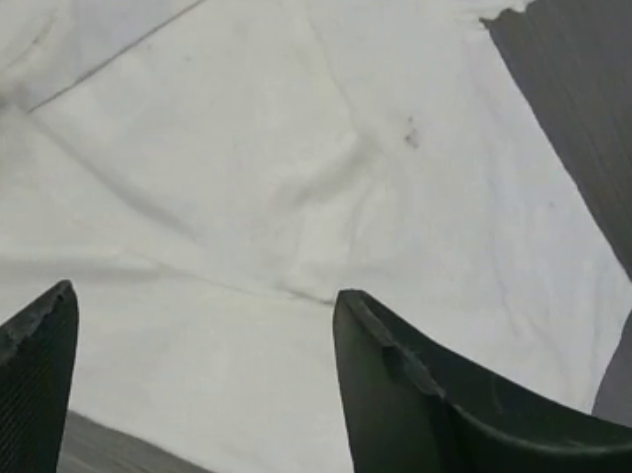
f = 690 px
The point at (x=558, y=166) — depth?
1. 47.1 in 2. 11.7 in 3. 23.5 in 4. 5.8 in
3.
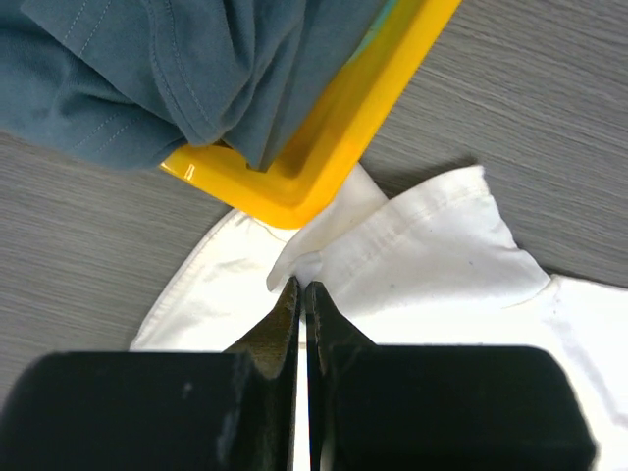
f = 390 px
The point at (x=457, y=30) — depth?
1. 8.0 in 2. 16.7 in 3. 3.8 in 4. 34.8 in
1.
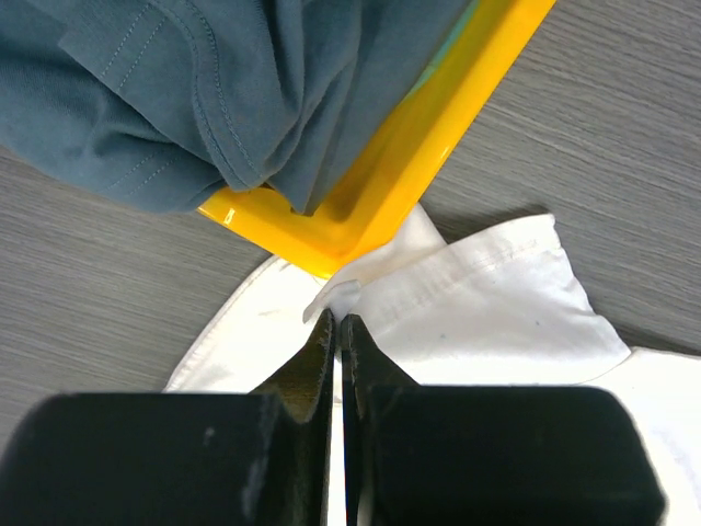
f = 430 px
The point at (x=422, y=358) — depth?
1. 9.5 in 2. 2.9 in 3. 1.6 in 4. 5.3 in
1.
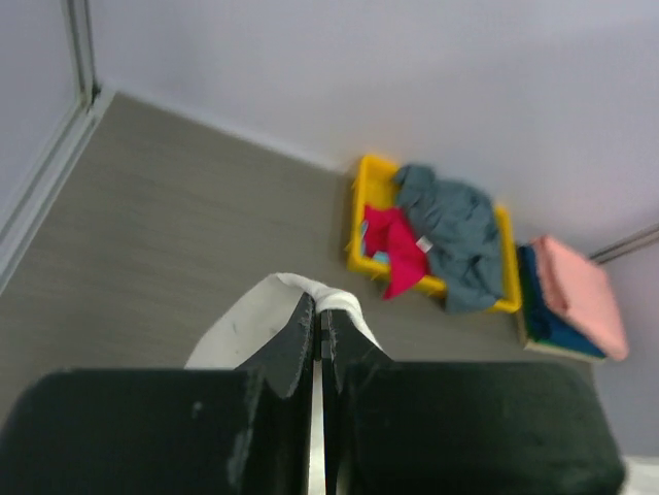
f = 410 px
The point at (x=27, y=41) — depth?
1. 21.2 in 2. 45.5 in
1.
